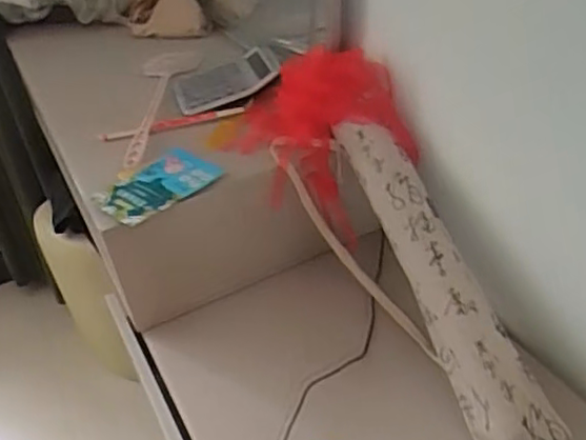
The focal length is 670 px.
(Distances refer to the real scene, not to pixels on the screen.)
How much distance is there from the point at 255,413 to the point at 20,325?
1.43m

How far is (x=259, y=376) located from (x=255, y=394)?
0.03 m

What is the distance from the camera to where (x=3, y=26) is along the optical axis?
155.3 centimetres

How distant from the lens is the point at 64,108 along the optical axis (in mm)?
1485

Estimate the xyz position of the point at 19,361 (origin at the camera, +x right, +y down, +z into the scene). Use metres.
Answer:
(-0.847, 0.438, 2.076)

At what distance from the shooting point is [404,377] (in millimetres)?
806

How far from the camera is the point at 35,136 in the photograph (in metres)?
1.64

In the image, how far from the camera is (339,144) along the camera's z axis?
925 mm

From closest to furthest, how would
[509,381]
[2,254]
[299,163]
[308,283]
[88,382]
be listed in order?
[509,381] < [299,163] < [308,283] < [88,382] < [2,254]

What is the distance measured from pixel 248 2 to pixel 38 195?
2.478 ft

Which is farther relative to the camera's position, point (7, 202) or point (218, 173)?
point (7, 202)

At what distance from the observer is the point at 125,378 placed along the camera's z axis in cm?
176.9

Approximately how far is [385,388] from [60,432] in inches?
57.16

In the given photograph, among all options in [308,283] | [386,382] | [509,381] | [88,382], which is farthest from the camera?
[88,382]

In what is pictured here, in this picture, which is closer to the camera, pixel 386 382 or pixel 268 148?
pixel 386 382

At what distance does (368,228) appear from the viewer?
1054mm

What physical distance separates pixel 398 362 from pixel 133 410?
1155 mm

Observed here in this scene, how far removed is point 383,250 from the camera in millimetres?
1054

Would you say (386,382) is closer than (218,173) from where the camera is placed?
Yes

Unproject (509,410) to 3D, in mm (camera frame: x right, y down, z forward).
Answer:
(230, 201, 710)

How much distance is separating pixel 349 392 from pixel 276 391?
0.14m

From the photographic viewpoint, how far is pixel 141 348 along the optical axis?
0.94 m

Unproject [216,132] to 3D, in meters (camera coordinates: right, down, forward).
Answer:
(-0.119, -0.136, 1.037)
